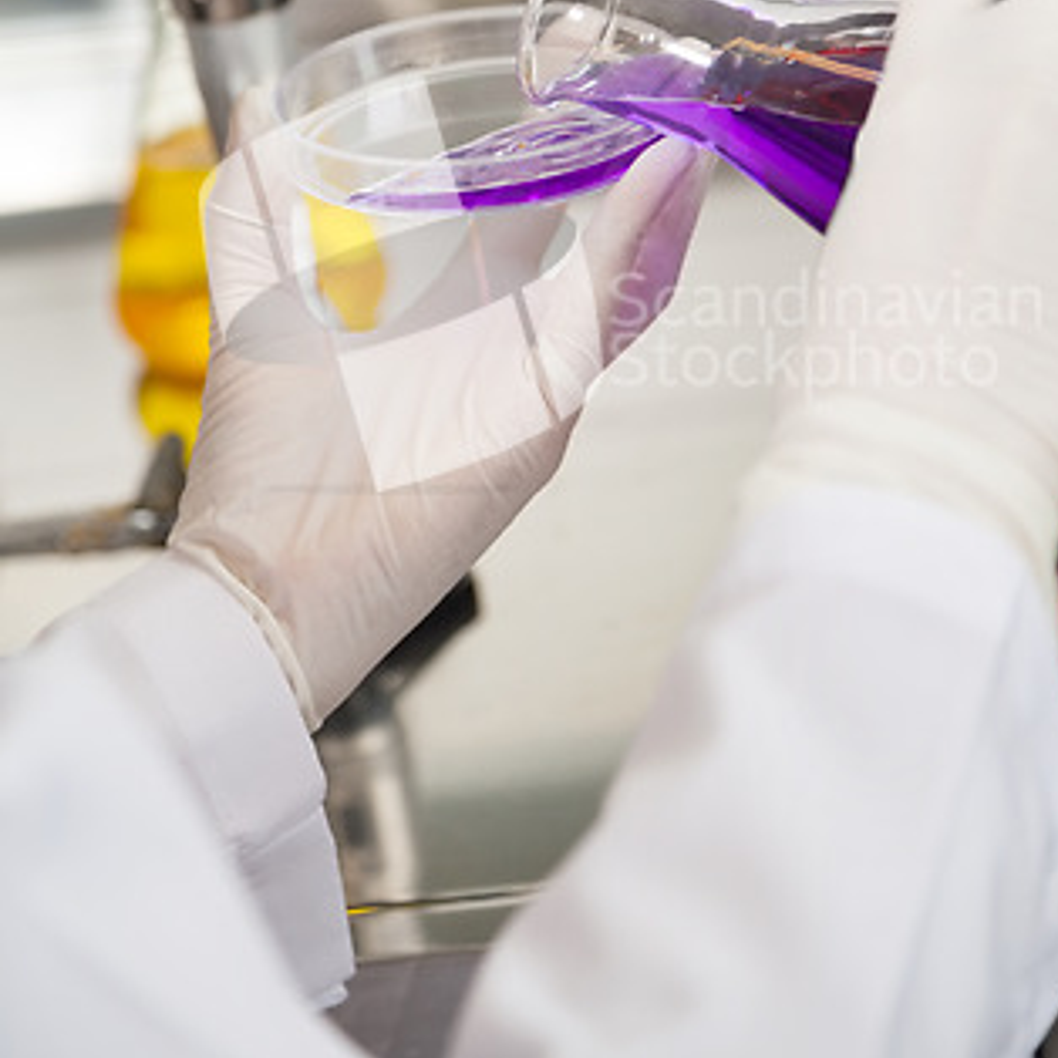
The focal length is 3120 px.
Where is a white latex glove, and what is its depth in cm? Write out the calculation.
Pixel: (402, 395)
Opposite edges: (227, 584), (658, 146)
Size in the image = sqrt((658 - 227)**2 + (584 - 146)**2) = 614 px
Actual size ~ 15.7 cm
Depth = focal length * actual size / size in the image = 3120 * 15.7 / 614 = 79.8 cm
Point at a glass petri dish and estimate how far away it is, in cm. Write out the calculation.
Pixel: (443, 119)
Opposite edges: (277, 99), (651, 143)
Size in the image = sqrt((651 - 277)**2 + (143 - 99)**2) = 377 px
Actual size ~ 10.1 cm
Depth = focal length * actual size / size in the image = 3120 * 10.1 / 377 = 83.6 cm
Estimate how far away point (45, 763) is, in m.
0.600
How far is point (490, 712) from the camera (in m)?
0.834
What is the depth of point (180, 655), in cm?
73.6
